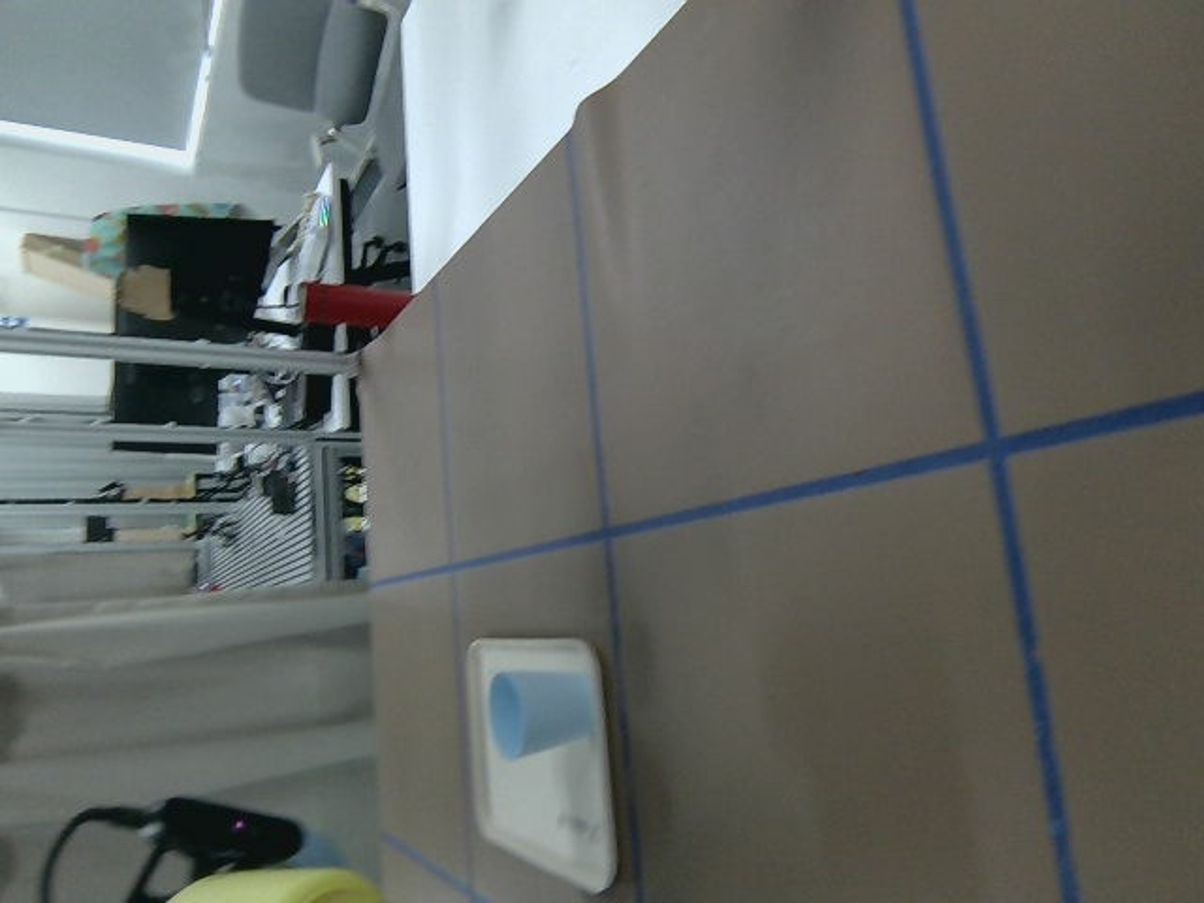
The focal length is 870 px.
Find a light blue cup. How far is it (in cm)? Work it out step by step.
Pixel: (540, 710)
Edge pixels: (541, 672), (541, 749)
Apparent span = 749 - 672 = 77 px
True span: about 6.8 cm
Distance from the camera = focal length * true span / apparent span = 870 * 6.8 / 77 = 76.8 cm
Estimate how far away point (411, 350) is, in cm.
135.2
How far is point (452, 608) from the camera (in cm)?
118.2
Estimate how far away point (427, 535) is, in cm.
127.4
